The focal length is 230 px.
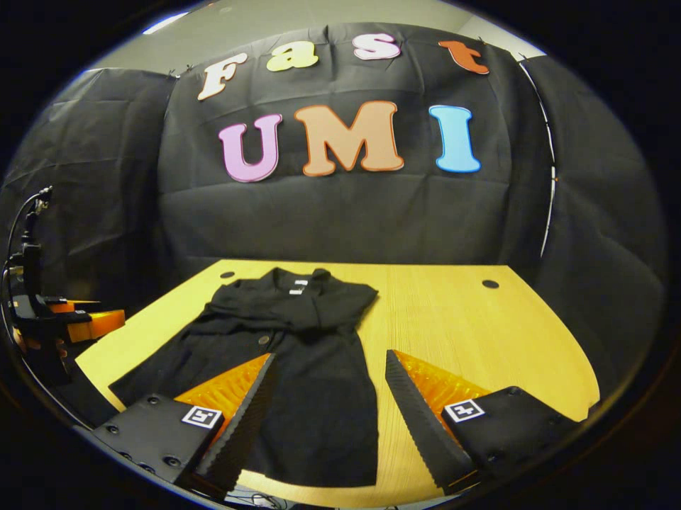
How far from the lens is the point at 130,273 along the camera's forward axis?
801mm

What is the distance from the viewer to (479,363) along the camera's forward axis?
299 mm

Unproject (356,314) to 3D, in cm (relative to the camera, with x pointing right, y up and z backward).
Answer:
(3.3, -13.4, -45.1)

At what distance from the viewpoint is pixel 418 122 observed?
651 millimetres

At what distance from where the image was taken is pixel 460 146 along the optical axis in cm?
64.8

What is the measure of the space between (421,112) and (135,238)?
1.39 metres

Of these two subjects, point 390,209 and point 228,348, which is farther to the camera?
point 390,209

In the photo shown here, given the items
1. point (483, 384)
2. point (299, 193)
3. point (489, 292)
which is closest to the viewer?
point (483, 384)

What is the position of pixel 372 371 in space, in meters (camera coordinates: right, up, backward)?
(0.051, -0.197, -0.310)

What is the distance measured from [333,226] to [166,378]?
0.73 meters

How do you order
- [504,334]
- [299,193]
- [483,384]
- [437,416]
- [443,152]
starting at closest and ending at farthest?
[437,416] < [483,384] < [504,334] < [443,152] < [299,193]

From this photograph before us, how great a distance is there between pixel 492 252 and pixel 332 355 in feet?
2.38

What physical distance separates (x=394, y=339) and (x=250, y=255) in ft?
2.48

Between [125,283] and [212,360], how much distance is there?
37.89 inches

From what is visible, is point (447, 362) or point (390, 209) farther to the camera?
point (390, 209)

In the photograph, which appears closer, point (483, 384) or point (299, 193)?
point (483, 384)

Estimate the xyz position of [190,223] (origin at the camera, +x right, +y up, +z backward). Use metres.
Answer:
(-0.714, 0.193, -0.953)

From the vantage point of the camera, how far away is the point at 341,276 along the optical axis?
0.68 metres

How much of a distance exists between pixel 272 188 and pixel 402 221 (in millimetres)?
496

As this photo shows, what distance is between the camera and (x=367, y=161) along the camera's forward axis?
737 mm

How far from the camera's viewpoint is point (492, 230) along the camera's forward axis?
71.1 cm

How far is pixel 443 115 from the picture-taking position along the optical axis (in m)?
0.62

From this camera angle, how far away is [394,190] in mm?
752
